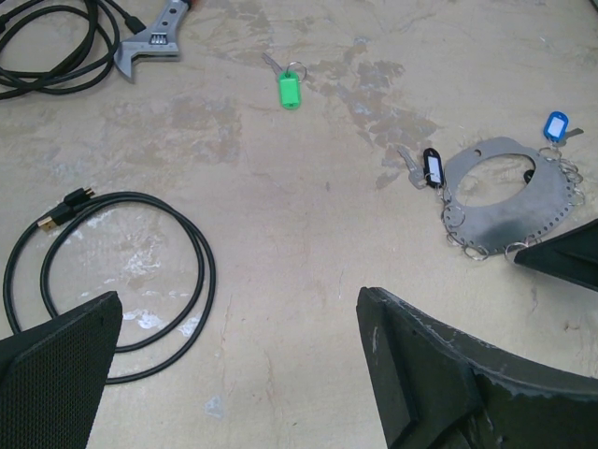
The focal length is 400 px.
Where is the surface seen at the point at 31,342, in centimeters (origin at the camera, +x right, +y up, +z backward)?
(-6.0, -2.7, -8.5)

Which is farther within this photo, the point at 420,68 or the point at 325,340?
the point at 420,68

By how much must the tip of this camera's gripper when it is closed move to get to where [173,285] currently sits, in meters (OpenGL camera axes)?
(-0.094, -0.030, -0.207)

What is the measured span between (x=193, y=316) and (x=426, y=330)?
0.913ft

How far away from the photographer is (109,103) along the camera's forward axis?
1.323 feet

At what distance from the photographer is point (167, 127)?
0.41 metres

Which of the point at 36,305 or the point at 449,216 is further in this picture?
the point at 449,216

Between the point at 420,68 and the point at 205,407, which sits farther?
the point at 420,68

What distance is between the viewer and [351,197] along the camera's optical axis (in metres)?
0.42

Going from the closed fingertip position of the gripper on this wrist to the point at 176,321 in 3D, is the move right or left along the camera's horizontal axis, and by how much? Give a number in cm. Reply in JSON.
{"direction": "left", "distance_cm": 8.7}

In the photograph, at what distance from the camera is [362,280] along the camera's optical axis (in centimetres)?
39.3

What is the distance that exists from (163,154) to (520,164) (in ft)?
1.31

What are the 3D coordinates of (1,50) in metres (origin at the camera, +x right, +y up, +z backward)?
(-0.315, 0.184, -0.398)

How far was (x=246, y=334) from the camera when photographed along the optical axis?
0.35 m

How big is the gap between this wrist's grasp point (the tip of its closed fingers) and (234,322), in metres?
0.22

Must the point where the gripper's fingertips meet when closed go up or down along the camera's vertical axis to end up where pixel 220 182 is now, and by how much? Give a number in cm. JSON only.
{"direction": "up", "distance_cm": 6.7}

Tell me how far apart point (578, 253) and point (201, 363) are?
13.66 inches

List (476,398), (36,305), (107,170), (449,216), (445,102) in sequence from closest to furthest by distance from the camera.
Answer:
(476,398) → (36,305) → (107,170) → (449,216) → (445,102)

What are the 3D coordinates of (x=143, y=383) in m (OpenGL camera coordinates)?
(-0.130, -0.133, -0.322)

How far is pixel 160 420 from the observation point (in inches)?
12.43

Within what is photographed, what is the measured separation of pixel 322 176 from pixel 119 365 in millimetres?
262

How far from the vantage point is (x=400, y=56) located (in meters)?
0.50

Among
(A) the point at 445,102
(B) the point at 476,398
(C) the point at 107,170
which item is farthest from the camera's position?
(A) the point at 445,102

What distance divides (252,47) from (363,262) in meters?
0.28

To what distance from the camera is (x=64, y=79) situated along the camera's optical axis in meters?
0.37

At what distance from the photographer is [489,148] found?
0.48 metres

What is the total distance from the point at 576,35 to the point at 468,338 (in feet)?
2.12
